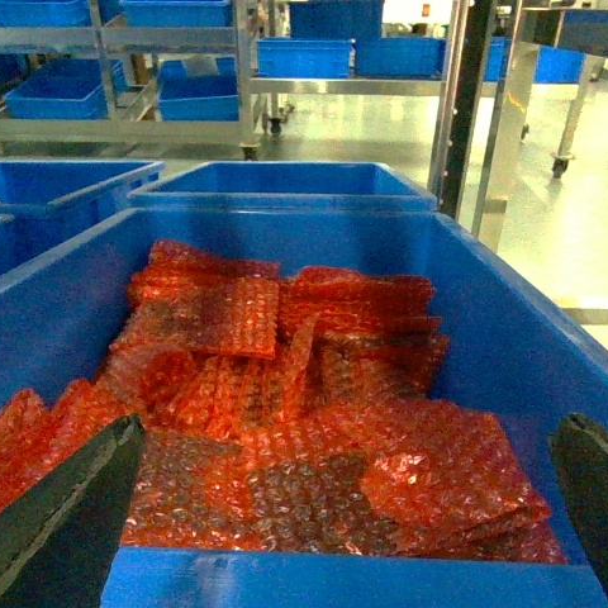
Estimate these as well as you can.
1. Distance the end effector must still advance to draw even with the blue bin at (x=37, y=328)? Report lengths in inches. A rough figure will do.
It's 8 in.
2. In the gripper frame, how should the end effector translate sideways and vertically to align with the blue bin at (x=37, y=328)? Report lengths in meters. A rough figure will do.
It's 0.19 m left and 0.11 m down in the gripper's frame.
